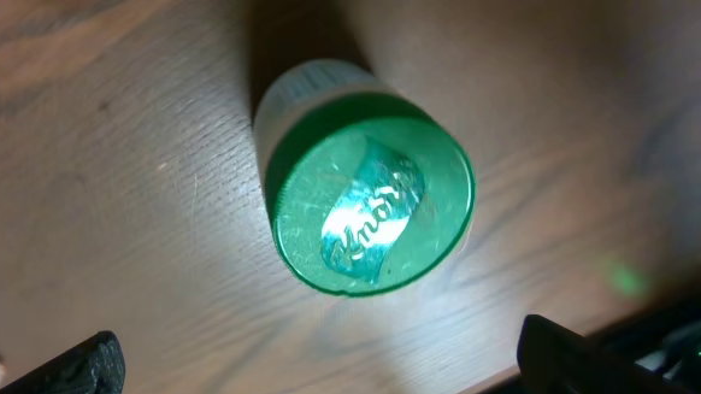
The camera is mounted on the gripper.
sideways move to the green cap at <370, 182>: right: 2 cm
the green cap at <370, 182> depth along approach from the gripper tips: 4 cm
